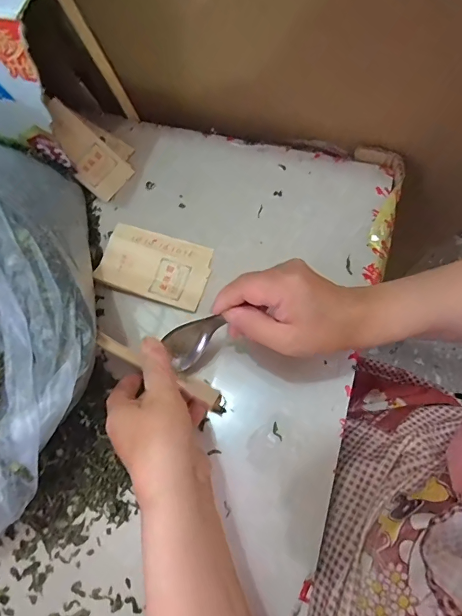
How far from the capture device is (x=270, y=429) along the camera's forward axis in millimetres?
350

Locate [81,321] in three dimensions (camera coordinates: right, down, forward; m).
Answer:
(-0.114, 0.011, 0.298)

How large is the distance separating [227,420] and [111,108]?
1.339ft

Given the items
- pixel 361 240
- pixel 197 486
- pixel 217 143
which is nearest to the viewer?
pixel 197 486

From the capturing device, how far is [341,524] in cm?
32.8

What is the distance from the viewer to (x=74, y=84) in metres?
0.467

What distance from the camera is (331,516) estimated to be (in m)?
0.337

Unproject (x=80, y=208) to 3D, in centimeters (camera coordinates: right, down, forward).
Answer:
(-16.7, -11.0, 43.3)

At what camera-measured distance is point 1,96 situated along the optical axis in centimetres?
34.4

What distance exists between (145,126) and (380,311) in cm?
36.7

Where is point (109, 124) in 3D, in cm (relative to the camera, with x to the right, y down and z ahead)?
(-15.5, -23.2, 49.6)

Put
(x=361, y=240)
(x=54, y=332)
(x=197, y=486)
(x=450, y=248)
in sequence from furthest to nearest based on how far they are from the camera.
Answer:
(x=450, y=248)
(x=361, y=240)
(x=54, y=332)
(x=197, y=486)

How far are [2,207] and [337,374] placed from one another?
310 mm

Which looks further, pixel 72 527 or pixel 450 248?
pixel 450 248

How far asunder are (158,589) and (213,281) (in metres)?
0.262

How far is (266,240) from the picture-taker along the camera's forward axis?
1.383ft

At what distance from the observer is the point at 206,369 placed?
370 millimetres

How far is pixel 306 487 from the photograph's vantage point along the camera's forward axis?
1.087 feet

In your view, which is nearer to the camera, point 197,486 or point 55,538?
point 197,486

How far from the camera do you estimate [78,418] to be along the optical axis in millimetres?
363

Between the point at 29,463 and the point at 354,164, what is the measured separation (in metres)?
0.435

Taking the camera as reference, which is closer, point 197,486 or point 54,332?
point 197,486

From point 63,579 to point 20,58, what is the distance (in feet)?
1.345
